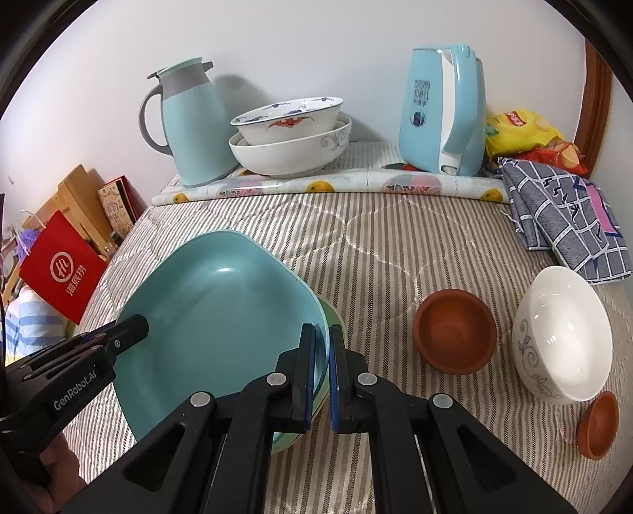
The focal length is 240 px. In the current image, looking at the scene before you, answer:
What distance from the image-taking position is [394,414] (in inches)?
2.32

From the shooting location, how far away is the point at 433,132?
10.76 inches

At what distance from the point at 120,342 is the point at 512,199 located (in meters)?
0.43

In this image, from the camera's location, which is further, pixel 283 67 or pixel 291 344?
pixel 283 67

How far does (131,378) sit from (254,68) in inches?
19.99

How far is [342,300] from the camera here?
0.22 metres

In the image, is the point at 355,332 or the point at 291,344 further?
the point at 355,332

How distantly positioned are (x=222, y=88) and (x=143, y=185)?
41.5 cm

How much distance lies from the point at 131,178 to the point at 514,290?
919 millimetres

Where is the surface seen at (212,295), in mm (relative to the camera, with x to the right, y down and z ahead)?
(-78, 19, 162)

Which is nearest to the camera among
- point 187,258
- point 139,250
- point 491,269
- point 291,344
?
point 291,344

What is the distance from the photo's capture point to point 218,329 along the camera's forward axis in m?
0.15

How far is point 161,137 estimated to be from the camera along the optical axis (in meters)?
0.45

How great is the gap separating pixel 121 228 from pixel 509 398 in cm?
100.7

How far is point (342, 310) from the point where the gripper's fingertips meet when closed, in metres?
0.09

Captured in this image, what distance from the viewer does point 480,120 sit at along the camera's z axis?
24.5 centimetres

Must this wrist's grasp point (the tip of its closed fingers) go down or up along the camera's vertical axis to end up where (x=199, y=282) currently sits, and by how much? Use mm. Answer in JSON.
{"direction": "up", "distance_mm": 27}

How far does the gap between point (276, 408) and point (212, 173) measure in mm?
427

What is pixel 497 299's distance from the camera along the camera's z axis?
196 millimetres

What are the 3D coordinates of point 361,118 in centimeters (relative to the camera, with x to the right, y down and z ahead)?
(7.8, -29.2, 40.4)

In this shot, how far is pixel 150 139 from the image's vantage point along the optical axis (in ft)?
0.99

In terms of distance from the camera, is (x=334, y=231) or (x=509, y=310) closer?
(x=509, y=310)

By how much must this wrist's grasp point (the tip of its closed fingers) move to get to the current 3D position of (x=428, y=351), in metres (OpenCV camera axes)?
(0.078, 0.024, 0.031)

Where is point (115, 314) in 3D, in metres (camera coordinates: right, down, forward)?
(-0.282, 0.062, 0.241)

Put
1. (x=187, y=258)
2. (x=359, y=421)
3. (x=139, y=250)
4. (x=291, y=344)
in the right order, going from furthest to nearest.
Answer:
(x=139, y=250) → (x=187, y=258) → (x=291, y=344) → (x=359, y=421)

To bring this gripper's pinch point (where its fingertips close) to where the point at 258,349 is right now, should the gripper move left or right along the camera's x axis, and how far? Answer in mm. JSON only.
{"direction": "left", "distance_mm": 38}

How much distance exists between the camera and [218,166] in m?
0.39
